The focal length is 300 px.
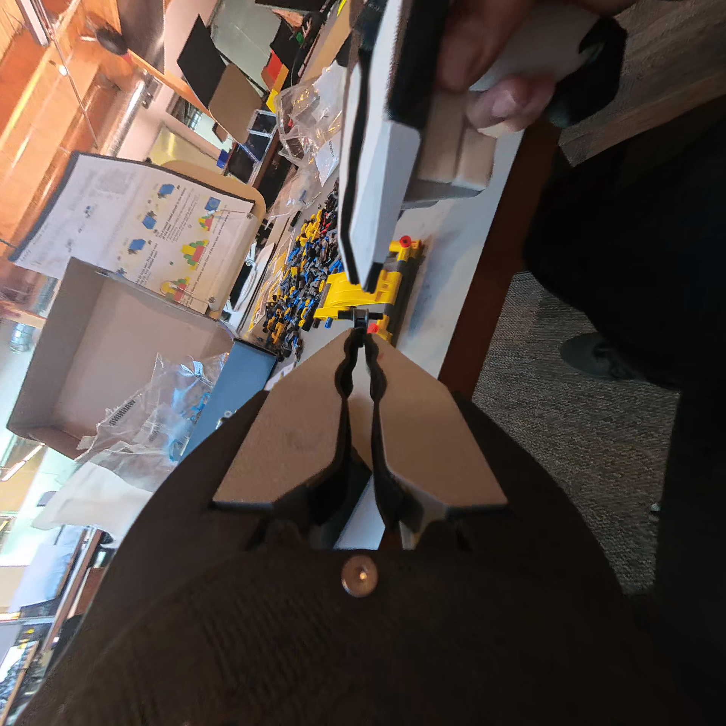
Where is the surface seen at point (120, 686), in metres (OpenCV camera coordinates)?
(-0.031, 0.042, 0.039)

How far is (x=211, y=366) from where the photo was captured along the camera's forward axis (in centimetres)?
49.9

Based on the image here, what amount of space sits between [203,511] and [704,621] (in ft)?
0.970

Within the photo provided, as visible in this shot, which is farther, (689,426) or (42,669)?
(42,669)

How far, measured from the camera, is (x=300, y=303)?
399 millimetres

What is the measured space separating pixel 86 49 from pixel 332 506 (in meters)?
8.134

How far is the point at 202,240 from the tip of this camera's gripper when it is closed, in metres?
0.616

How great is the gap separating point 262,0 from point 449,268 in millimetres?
1095

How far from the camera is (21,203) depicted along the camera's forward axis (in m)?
4.762

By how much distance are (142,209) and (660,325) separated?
32.53 inches

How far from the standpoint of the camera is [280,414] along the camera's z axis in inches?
3.43

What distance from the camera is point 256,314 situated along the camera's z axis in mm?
589

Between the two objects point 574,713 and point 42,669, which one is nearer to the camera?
point 574,713

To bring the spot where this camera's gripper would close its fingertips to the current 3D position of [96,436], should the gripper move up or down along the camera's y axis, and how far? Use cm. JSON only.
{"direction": "down", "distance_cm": 9.5}

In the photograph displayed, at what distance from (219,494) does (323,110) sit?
0.633 m

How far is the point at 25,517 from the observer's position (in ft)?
13.474

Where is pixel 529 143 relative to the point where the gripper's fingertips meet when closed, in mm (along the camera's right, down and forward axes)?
(99, -115, 28)

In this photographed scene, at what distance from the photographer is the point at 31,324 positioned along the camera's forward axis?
194.74 inches

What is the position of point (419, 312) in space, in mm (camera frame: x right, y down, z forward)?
(37, -32, 196)

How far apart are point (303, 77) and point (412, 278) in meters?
0.819

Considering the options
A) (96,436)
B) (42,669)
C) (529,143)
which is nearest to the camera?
(529,143)

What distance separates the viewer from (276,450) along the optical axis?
0.076 meters

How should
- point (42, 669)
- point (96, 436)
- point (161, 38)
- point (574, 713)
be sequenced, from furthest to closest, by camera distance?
point (161, 38), point (42, 669), point (96, 436), point (574, 713)

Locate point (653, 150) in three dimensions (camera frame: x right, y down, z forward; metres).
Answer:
(0.203, -0.148, 0.213)

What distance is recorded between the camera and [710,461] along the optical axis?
0.653ft

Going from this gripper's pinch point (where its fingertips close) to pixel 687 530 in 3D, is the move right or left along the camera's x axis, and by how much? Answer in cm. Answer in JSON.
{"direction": "right", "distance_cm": 22.2}

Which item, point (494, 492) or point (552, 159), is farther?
point (552, 159)
